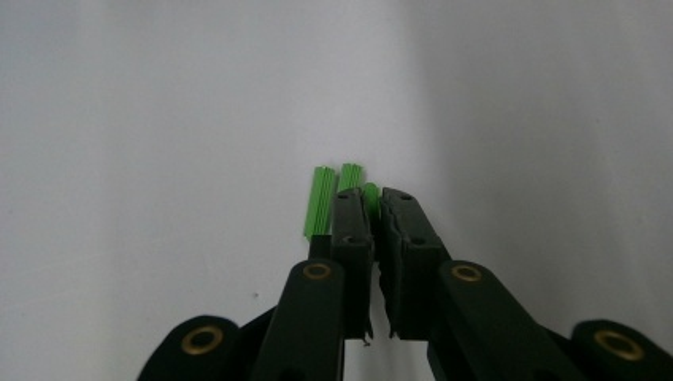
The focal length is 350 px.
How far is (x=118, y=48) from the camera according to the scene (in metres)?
0.14

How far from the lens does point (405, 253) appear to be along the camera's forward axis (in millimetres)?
72

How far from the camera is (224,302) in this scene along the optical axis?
0.11 m

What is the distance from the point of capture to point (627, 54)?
0.12m

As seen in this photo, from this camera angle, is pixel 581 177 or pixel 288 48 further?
pixel 288 48

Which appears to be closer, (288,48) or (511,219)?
(511,219)

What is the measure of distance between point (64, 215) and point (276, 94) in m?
0.09

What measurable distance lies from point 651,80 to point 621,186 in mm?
42

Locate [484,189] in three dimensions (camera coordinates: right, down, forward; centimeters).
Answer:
(5.0, 0.0, 11.6)

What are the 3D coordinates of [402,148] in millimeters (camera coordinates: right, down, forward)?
(23, -15, 122)

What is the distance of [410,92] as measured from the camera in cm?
12.7

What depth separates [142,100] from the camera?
0.442ft

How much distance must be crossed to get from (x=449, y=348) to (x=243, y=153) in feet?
0.31

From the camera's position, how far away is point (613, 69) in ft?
0.40

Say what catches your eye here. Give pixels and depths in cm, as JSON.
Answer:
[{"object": "white table", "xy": [157, 119], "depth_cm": 13.2}]

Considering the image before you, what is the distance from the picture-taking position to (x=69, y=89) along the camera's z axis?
0.454ft

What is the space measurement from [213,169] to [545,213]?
11.5 centimetres
